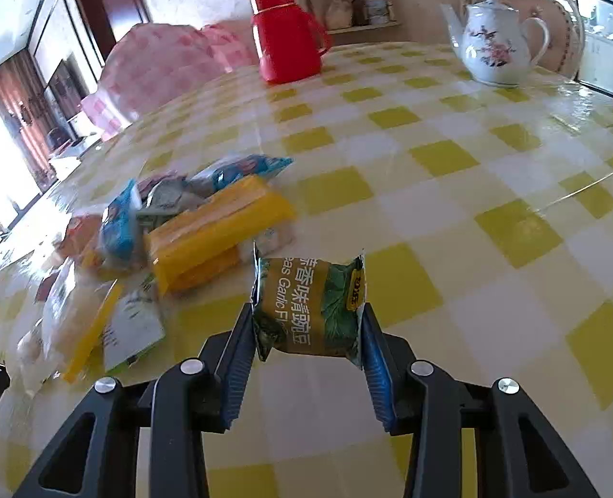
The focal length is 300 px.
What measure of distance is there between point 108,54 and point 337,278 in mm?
2749

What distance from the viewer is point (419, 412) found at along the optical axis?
0.064 meters

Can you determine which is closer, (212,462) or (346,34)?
(212,462)

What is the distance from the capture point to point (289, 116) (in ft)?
1.316

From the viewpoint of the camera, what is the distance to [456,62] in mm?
475

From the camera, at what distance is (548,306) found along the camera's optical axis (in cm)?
13.2

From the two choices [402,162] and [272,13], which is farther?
[272,13]

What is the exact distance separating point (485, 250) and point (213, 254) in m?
0.183

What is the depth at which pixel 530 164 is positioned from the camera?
218mm

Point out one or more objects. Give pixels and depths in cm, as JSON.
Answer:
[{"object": "yellow pack", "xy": [218, 227], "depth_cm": 19.2}, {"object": "flowered white teapot", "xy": [496, 42], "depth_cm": 29.5}, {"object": "red flask", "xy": [287, 32], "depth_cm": 47.9}]

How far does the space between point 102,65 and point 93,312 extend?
108.19 inches

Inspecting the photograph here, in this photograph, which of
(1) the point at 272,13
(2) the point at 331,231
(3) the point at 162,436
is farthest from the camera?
(1) the point at 272,13

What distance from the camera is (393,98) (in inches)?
14.84

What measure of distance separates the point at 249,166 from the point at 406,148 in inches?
6.13

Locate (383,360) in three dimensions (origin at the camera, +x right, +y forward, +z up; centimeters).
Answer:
(2.3, 8.2, -3.3)

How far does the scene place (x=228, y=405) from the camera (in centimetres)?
7.0

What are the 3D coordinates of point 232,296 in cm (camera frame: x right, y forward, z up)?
(-5.1, 19.7, -3.3)

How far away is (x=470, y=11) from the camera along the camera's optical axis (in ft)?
1.001
